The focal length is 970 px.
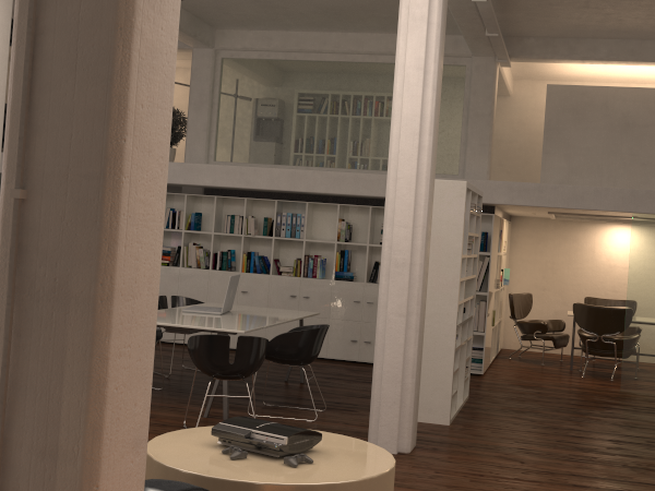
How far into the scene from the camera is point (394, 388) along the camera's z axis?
909 cm

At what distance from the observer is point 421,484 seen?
801 centimetres

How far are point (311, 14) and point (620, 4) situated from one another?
181 inches

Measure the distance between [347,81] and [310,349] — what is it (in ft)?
22.1

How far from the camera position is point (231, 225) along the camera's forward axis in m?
15.9

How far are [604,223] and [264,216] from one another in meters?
6.89

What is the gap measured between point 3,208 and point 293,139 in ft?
43.7

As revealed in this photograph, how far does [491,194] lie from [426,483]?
7.05m

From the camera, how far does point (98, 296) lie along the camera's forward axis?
9.67ft

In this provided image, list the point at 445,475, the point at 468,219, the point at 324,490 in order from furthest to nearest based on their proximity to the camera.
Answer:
the point at 468,219
the point at 445,475
the point at 324,490

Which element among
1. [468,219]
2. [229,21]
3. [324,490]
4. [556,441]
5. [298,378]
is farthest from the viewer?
[229,21]

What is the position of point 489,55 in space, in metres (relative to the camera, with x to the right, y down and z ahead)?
(2.55, -2.99, 15.10)

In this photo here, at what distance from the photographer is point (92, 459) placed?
2.96 meters

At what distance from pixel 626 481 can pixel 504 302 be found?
10143 millimetres

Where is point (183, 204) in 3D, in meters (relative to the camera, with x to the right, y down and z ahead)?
(-2.42, -0.69, 16.37)

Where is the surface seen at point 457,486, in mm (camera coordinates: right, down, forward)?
(1083, 1995, 8053)

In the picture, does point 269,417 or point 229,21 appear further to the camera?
point 229,21

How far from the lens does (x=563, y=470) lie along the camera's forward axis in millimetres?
8868

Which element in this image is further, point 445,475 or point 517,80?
point 517,80

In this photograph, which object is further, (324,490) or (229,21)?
(229,21)

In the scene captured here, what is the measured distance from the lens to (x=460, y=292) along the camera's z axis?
11.3 m

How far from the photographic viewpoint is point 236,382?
41.4 feet

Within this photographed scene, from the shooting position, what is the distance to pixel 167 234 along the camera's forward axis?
16450mm
